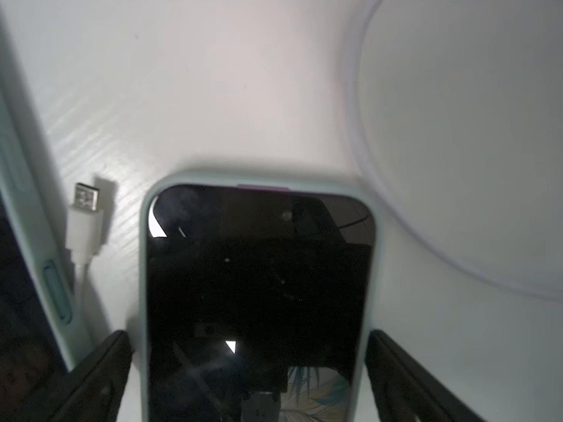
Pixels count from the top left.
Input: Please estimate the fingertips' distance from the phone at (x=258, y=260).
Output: 34 mm away.
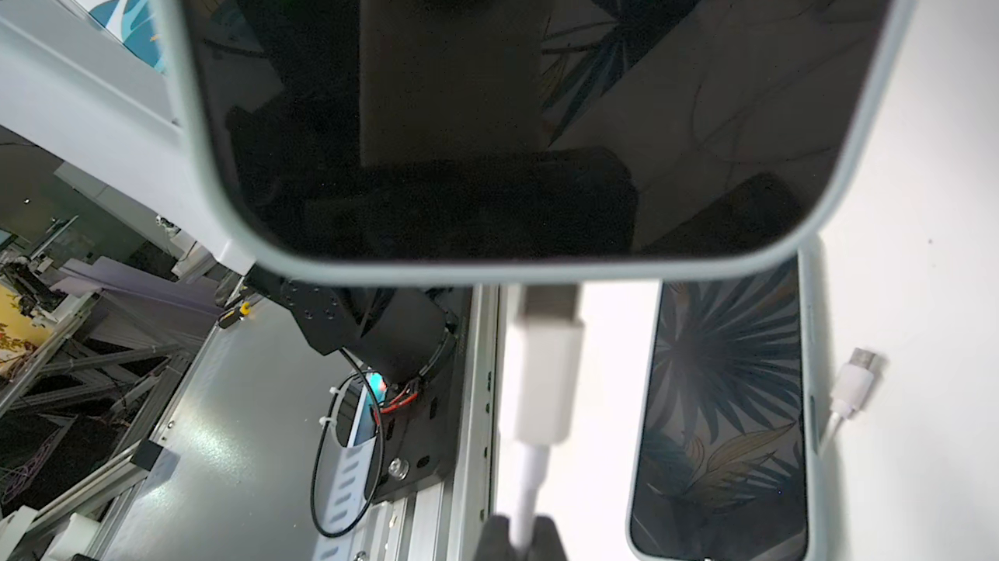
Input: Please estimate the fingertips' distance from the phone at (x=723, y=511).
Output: 134 mm away.
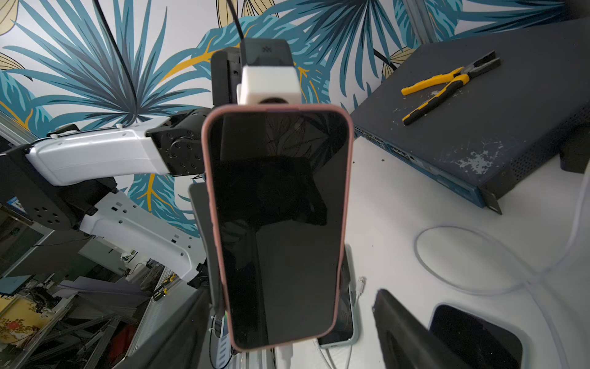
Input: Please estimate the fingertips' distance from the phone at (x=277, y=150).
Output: 65 mm away.
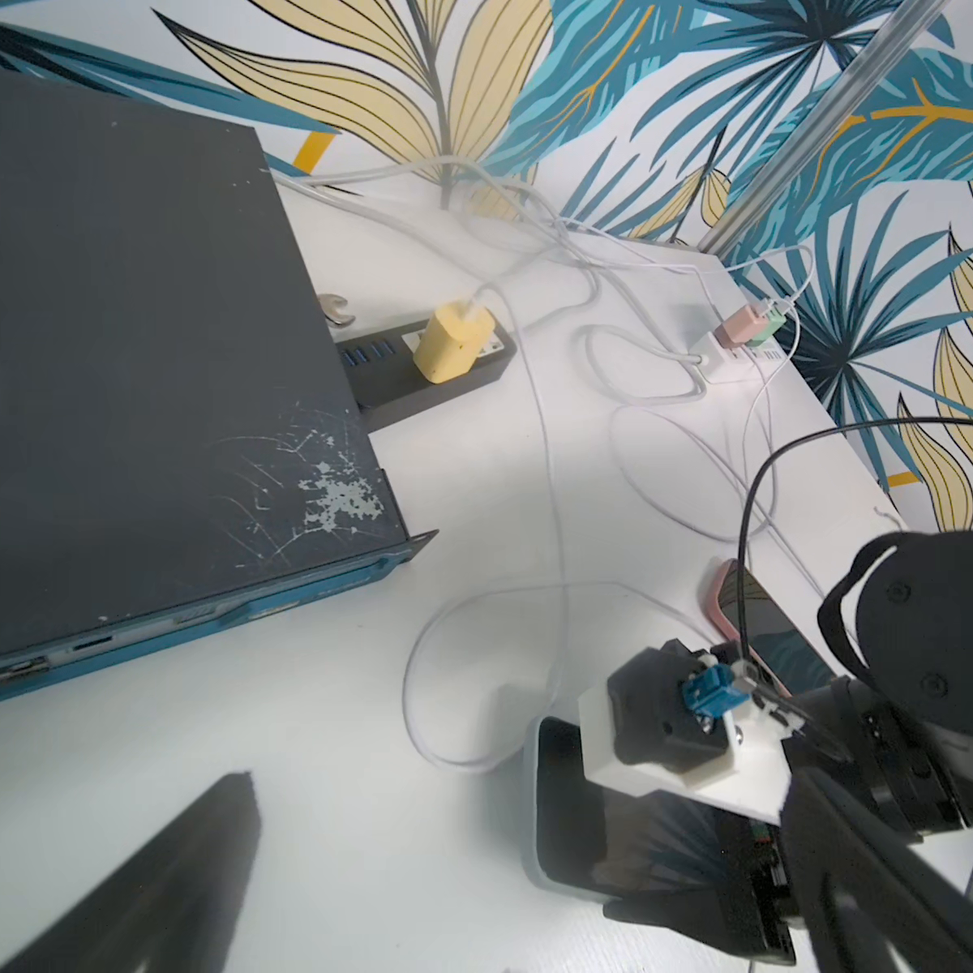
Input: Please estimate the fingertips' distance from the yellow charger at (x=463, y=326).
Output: 299 mm away.
